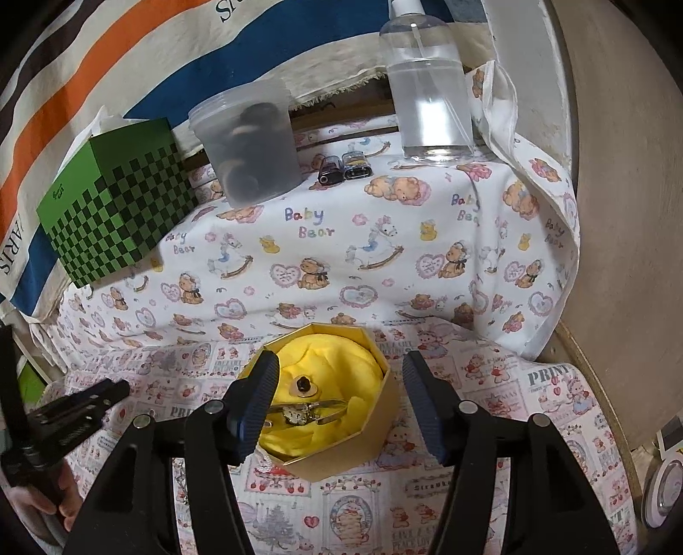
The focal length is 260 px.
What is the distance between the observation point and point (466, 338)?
22.7 centimetres

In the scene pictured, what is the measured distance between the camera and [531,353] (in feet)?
0.88

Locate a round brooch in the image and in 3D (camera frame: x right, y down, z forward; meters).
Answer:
(302, 384), at (-0.032, 0.079, 0.202)

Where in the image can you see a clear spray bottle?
(429,86)

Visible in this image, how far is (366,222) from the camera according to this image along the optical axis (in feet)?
0.65

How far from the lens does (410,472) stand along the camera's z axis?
0.458 feet

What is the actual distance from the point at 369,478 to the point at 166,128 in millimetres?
403

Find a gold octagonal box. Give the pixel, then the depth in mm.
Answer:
(342,448), 131 mm

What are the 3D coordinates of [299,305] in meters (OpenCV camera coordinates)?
(-0.041, 0.017, 0.255)

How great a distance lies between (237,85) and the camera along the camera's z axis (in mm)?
209

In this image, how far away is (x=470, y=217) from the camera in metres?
0.20

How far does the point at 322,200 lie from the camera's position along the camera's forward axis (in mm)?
193

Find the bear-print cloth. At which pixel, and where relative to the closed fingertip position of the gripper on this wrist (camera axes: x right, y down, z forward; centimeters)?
[384,239], offset (3.3, -7.5, 7.5)

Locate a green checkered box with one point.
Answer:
(115, 214)

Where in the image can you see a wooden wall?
(619,214)

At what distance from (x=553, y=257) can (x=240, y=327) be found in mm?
355

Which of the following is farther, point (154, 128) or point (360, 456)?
point (154, 128)

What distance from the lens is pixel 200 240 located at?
0.21 meters

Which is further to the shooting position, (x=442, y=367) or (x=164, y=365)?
(x=164, y=365)

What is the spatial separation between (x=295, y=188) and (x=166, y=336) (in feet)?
0.84

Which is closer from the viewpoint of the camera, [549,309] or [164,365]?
[549,309]

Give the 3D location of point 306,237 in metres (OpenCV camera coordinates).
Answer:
(-0.028, -0.040, 0.204)
